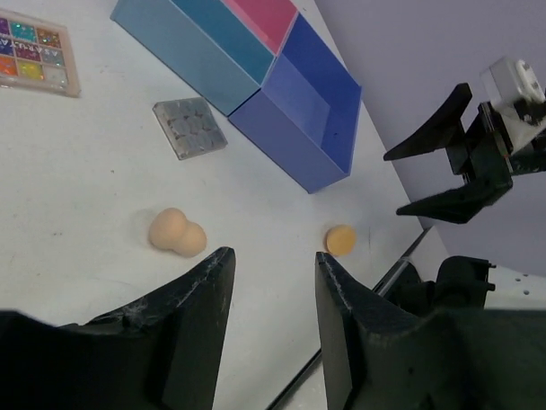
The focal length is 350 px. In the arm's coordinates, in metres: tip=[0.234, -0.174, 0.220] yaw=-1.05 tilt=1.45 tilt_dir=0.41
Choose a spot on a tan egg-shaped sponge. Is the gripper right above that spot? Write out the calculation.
Tan egg-shaped sponge: at (341, 237)
Where the gripper would land: (102, 332)
Offset right in the picture ≈ 0.282 m
Offset up in the picture ≈ 0.174 m
Picture right, in the arm's axes = (cos(yaw), sin(yaw)) = (cos(-1.05), sin(-1.05)) = (0.498, -0.867)
Picture up, in the arm's axes = (-sin(yaw), cos(yaw)) = (0.867, 0.498)
Move = offset right × picture right + offset up × picture up = 0.282 × (0.498, -0.867) + 0.174 × (0.867, 0.498) = (0.291, -0.158) m
Goal = tip + move = (0.234, -0.174) + (0.291, -0.158) = (0.525, -0.332) m
Distance to move = √(0.291² + (-0.158)²) = 0.331 m
Lined up (within 0.02 m)? 0.331 ≥ 0.02, so no
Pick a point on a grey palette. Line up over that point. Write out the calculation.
Grey palette: at (188, 121)
Where the gripper would land: (102, 332)
Offset right in the picture ≈ 0.026 m
Offset up in the picture ≈ 0.233 m
Picture right, in the arm's axes = (cos(yaw), sin(yaw)) = (cos(-1.05), sin(-1.05)) = (0.498, -0.867)
Picture up, in the arm's axes = (-sin(yaw), cos(yaw)) = (0.867, 0.498)
Move = offset right × picture right + offset up × picture up = 0.026 × (0.498, -0.867) + 0.233 × (0.867, 0.498) = (0.215, 0.093) m
Goal = tip + move = (0.234, -0.174) + (0.215, 0.093) = (0.449, -0.081) m
Distance to move = √(0.215² + 0.093²) = 0.234 m
Lined up before the move (within 0.02 m)? 0.234 ≥ 0.02, so no
